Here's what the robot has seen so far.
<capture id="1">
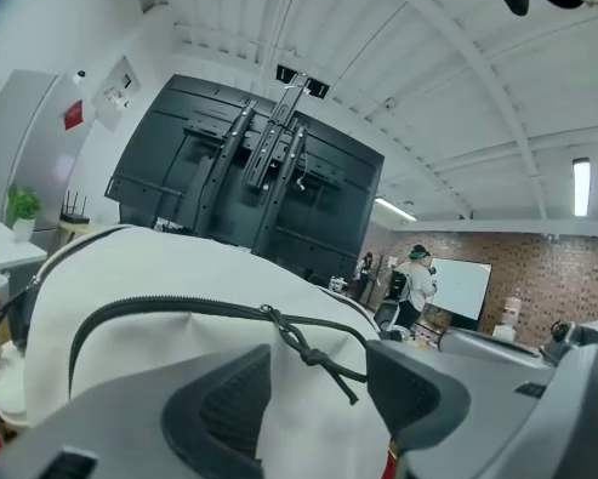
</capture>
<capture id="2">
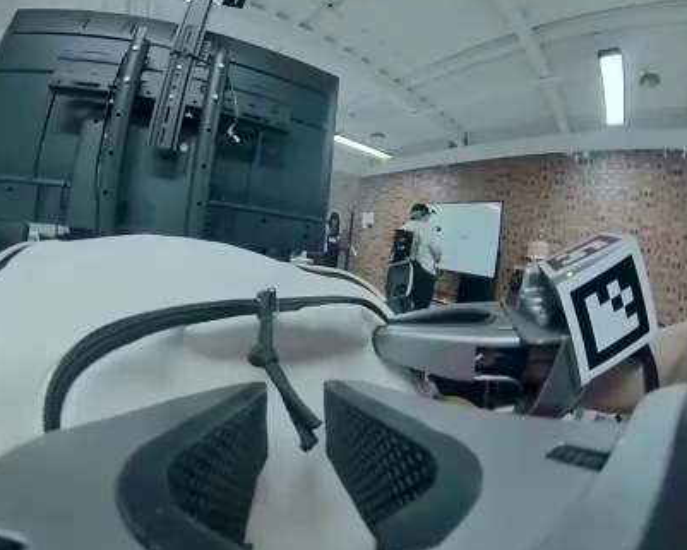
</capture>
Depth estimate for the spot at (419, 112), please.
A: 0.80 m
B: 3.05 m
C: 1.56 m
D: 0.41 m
B

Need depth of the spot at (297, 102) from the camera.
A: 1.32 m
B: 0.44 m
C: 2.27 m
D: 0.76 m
D

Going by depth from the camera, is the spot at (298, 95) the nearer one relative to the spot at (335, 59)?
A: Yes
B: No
A

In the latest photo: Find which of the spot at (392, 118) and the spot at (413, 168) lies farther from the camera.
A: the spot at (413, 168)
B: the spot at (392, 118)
A

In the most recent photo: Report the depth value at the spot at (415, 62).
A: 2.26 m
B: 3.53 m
A

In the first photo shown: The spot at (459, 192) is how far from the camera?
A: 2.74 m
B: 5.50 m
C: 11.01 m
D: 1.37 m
A

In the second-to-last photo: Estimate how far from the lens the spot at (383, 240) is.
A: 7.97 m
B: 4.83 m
B

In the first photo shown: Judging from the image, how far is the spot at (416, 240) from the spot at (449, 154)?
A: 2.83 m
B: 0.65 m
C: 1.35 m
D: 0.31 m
A

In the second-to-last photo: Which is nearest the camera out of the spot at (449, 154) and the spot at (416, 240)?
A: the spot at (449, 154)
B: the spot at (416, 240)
A

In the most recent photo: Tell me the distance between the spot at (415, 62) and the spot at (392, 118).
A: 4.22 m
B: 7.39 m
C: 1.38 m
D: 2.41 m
C

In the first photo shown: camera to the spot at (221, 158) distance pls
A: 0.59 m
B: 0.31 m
A

